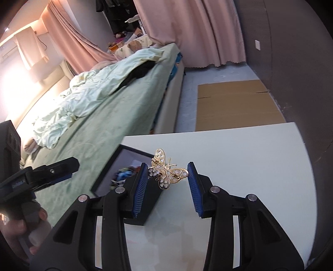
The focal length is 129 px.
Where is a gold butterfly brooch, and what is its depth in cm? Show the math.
Position in the image: (167, 175)
Opposite edges: (151, 160), (177, 182)
Size in pixels = sqrt((177 - 151)**2 + (182 - 160)**2) = 34 px
True size ~ 3.4 cm
Distance from the camera = focal length * true size / size in pixels = 129 * 3.4 / 34 = 12.9 cm
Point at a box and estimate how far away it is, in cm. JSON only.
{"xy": [104, 173], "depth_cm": 22.1}
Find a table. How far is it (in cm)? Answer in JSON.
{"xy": [239, 158], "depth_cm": 19.7}
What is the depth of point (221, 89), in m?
1.063
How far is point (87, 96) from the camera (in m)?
0.644
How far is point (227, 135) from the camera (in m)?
0.237
